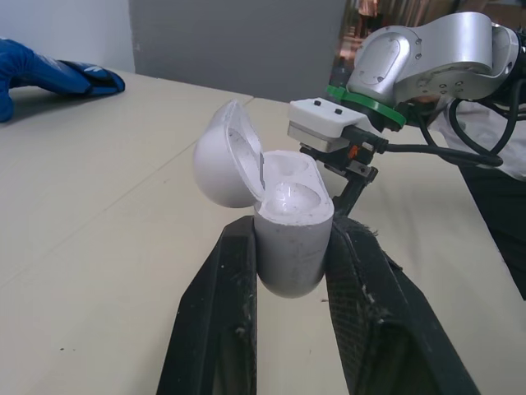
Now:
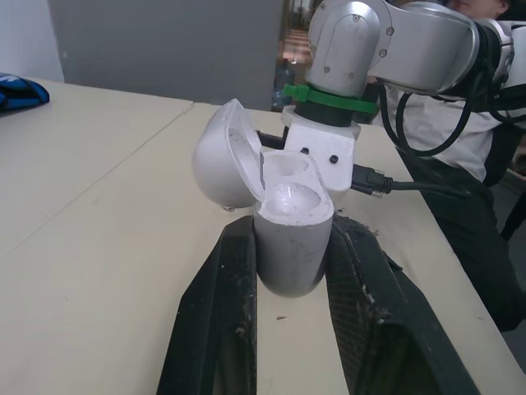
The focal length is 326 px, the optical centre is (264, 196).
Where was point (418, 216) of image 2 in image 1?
[469, 226]
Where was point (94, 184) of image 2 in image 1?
[162, 169]
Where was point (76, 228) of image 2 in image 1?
[145, 206]
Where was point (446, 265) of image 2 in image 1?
[494, 278]
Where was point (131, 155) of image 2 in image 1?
[193, 145]
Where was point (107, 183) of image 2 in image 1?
[172, 169]
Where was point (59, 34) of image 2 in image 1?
[135, 29]
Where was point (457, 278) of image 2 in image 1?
[504, 292]
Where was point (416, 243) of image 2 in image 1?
[463, 252]
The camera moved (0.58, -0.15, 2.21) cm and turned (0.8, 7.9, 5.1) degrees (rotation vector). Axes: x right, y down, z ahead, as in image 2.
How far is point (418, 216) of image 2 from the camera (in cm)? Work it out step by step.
In image 1: (469, 226)
Lens distortion: small
Without the rotation = (469, 226) rotated by (-0.8, -7.9, -5.1) degrees = (413, 213)
Shift in x = 413 - 418 = -5 px, too small to triangulate
Estimated depth ≈ 36.8 cm
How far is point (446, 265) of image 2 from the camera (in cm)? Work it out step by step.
In image 1: (494, 278)
Lens distortion: small
Without the rotation = (494, 278) rotated by (-0.8, -7.9, -5.1) degrees = (439, 259)
Shift in x = 439 - 446 = -7 px, too small to triangulate
Estimated depth ≈ 30.3 cm
